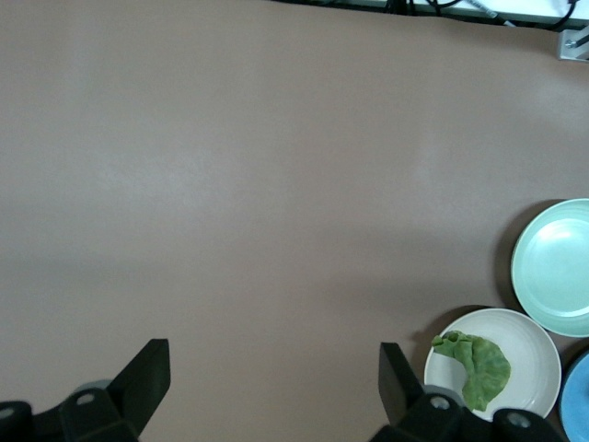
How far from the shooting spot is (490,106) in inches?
20.20

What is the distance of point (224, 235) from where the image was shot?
516 millimetres

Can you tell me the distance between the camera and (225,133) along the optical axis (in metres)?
0.509

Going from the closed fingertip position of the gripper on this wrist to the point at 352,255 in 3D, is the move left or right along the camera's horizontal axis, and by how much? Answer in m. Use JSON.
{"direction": "right", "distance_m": 0.090}

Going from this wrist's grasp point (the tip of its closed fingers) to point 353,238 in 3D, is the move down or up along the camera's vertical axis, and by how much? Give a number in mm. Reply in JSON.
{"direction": "up", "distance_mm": 42}

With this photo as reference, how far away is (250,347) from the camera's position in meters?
0.524

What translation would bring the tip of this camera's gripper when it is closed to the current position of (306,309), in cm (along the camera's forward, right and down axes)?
(35.8, 2.4, 6.2)

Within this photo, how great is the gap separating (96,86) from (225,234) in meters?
0.279

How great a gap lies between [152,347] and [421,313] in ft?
1.506

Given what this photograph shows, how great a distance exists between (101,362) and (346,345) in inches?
14.26

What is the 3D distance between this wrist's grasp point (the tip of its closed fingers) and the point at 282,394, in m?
0.410

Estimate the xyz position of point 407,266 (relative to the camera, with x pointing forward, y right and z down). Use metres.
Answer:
(0.522, 0.161, 0.061)

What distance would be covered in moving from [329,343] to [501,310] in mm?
248

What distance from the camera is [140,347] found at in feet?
1.713

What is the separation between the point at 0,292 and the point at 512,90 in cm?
79.9

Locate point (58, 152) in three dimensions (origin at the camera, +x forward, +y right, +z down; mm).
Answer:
(507, -343, -104)

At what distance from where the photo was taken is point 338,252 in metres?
0.519

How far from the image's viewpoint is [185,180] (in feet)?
1.678

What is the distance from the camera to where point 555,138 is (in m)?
0.516

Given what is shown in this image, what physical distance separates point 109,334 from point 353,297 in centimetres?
36.4

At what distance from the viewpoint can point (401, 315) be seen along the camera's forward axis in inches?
20.67

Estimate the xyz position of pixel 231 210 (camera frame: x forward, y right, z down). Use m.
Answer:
(0.515, -0.095, -0.021)
